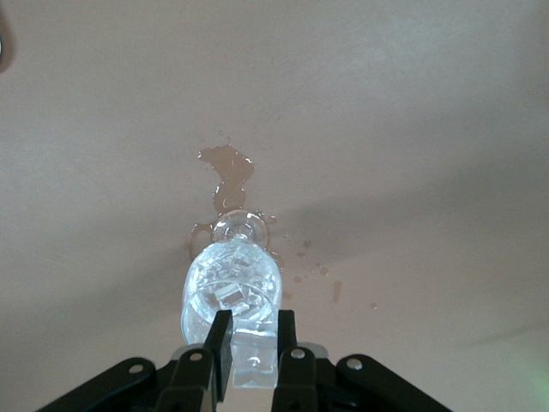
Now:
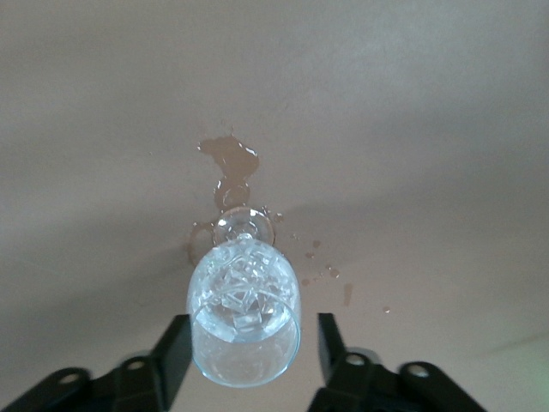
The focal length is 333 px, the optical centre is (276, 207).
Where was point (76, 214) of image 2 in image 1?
[89, 215]
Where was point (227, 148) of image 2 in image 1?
[225, 157]
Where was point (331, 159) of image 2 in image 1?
[320, 166]
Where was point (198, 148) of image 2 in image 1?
[198, 156]
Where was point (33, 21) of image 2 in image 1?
[52, 45]
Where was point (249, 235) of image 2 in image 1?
[244, 236]
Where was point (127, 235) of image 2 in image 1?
[134, 235]
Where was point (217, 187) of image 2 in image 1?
[215, 192]
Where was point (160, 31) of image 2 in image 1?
[164, 51]
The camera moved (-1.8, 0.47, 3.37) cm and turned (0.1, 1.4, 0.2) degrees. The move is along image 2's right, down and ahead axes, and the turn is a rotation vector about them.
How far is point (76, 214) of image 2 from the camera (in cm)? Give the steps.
In image 1: (89, 215)
Lens distortion: small
Without the rotation = (89, 215) rotated by (-0.1, -1.4, -0.2) degrees = (78, 216)
Shift in x = 78 - 76 = 2 px, too small to triangulate
Depth by eye ≈ 35.6 cm
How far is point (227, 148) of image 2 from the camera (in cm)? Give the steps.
In image 1: (225, 157)
Lens distortion: small
Without the rotation = (225, 157) rotated by (-0.1, -1.4, -0.2) degrees = (216, 158)
Shift in x = 216 - 227 = -11 px
Pixels from centre = 216 - 276 = -60 px
Depth = (focal length * move right - pixels from centre * move ahead) / shift = (333 * (-1.8) - (-60) * 3.37) / (-11) = (-599.4 - (-202.2)) / (-11) = -397.2 / (-11) = 36.1 cm
